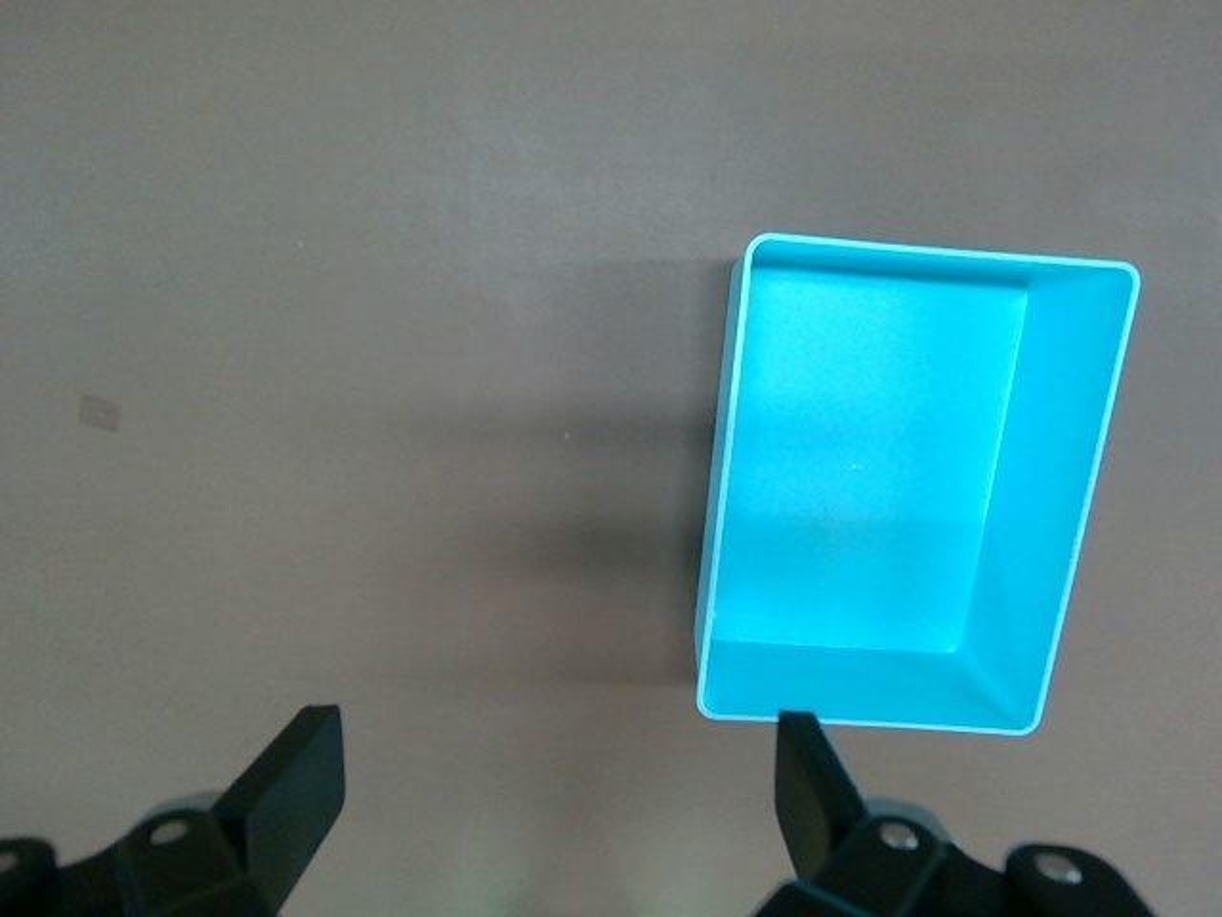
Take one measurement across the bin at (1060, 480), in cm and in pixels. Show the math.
Actual span: about 24.3 cm
Edges: (713, 470), (1089, 508)
Span in the image = sqrt((1089 - 713)^2 + (508 - 470)^2) = 378 px
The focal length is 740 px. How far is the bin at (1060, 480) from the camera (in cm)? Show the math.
Depth = focal length * actual span / span in the image = 740 * 24.3 / 378 = 47.6 cm
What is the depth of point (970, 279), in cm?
52.7
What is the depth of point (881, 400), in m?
0.555
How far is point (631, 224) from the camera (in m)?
0.527
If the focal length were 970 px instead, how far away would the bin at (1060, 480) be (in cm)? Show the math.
Depth = focal length * actual span / span in the image = 970 * 24.3 / 378 = 62.4 cm
